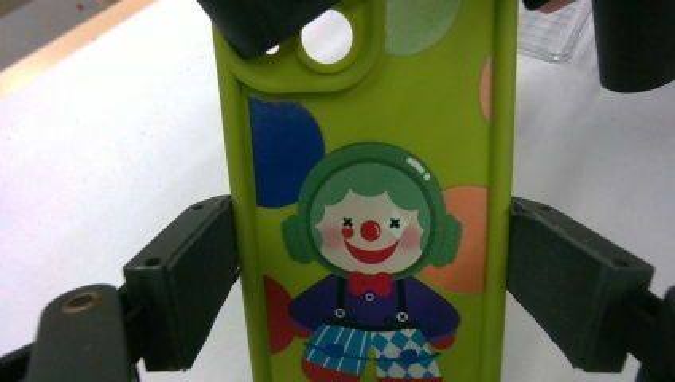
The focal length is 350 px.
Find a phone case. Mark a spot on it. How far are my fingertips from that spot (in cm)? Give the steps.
Where the fingertips would meet: pixel (367, 214), depth ~ 11.4 cm
Phone case: pixel (368, 109), depth ~ 8.7 cm
Ahead = object depth - fingertip depth = 8.7 - 11.4 = -2.7 cm
Right of the fingertips ~ -0.2 cm
Down from the fingertips ~ -2.8 cm
Distance = sqrt(ahead**2 + right**2 + down**2) = sqrt((-2.7)**2 + (-0.2)**2 + (-2.8)**2) = 3.9 cm
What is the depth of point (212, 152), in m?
0.23
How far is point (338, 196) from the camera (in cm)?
8.8
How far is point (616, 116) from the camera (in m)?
0.20
